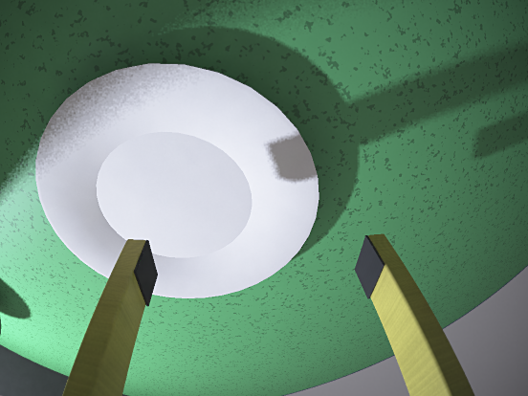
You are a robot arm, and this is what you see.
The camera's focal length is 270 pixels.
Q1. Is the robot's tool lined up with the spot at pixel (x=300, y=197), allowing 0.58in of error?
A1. No

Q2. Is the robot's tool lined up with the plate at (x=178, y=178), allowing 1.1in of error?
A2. No

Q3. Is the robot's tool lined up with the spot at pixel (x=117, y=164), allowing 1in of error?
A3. No

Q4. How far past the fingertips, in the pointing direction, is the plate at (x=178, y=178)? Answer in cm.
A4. 4.9cm

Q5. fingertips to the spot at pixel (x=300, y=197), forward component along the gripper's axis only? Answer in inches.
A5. 1.7in

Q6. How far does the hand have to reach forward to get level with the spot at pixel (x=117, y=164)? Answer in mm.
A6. 45mm

